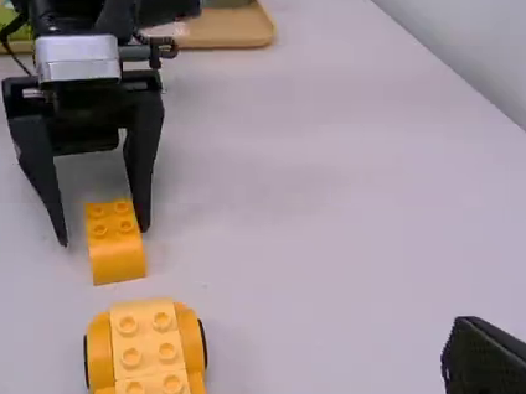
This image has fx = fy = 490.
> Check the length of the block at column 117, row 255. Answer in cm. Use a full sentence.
The longest visible dimension of the block at column 117, row 255 is 5.0 centimeters.
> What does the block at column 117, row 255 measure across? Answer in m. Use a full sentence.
A gripper closing on the block at column 117, row 255 needs an opening of about 0.031 meters.
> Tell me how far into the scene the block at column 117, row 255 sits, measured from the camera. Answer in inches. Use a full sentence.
The camera sees the block at column 117, row 255 at a depth of 11.3 inches.
